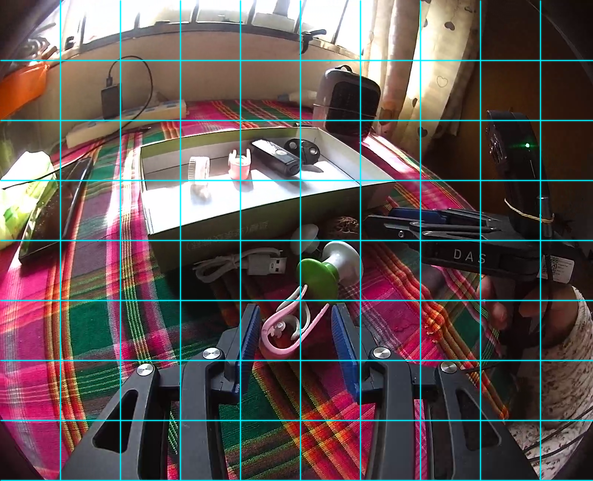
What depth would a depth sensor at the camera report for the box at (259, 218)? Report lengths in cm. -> 15
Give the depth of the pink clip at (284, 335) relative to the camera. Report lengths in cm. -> 13
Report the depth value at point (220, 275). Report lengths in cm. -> 14
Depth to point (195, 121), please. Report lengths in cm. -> 33
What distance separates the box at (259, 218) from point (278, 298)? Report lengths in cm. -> 5
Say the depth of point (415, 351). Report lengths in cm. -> 14
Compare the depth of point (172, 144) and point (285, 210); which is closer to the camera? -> point (285, 210)
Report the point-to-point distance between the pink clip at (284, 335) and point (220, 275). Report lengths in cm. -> 6
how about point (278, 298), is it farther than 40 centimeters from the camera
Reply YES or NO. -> NO.
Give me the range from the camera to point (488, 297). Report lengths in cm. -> 12
